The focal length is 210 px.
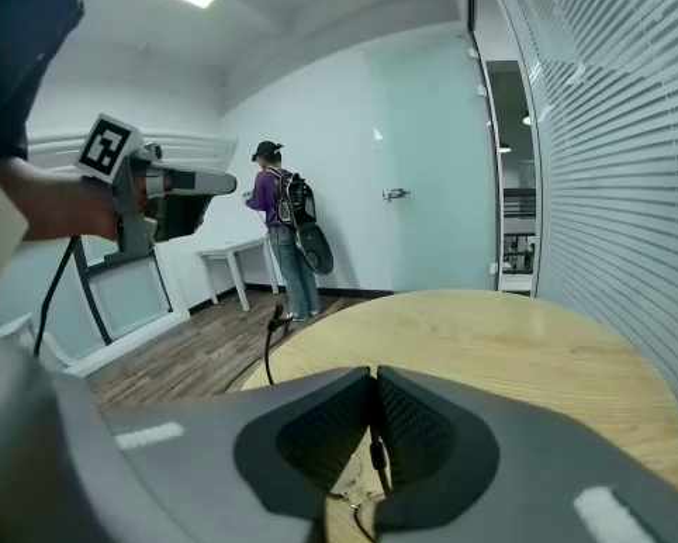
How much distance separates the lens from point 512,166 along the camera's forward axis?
4.415 ft

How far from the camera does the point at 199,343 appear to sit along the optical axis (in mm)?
1860

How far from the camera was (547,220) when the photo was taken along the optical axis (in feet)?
1.643

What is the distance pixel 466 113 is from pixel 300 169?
1.587m

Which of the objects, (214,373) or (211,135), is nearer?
(214,373)

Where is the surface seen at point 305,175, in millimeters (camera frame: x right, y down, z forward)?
(-349, -962, 2037)

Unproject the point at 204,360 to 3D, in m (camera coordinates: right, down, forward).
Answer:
(-1.133, 0.733, 1.595)

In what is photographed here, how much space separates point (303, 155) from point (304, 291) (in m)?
1.342

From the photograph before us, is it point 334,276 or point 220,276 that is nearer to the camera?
point 334,276

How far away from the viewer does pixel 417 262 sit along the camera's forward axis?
1731 millimetres

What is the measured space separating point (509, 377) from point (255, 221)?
9.419 ft

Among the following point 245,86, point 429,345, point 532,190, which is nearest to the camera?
point 429,345

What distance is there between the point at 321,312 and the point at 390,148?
158.9cm

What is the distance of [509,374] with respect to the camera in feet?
0.648

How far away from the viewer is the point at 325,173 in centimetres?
192.3

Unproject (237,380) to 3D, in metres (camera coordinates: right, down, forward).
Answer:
(-0.719, 0.745, 1.344)

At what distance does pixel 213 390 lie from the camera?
1.259 m

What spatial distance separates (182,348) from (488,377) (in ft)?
7.959

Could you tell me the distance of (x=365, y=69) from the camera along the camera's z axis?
1.400 metres

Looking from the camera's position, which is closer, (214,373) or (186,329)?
(214,373)

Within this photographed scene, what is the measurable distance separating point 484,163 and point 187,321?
343.5 centimetres

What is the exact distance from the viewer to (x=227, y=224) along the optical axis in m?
2.990

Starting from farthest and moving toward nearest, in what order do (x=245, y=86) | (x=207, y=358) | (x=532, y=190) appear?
(x=245, y=86)
(x=207, y=358)
(x=532, y=190)
